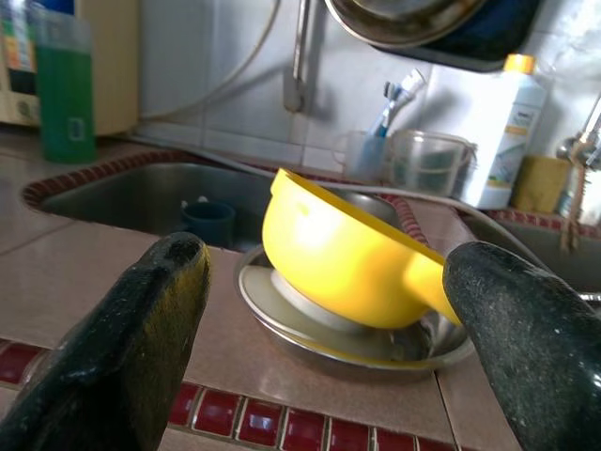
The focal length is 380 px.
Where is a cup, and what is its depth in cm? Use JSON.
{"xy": [208, 221], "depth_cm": 55.3}
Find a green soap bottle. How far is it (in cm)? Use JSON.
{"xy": [63, 37], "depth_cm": 43.8}
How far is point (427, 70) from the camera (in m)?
0.64
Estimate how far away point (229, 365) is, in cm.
19.6
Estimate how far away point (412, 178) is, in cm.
57.8
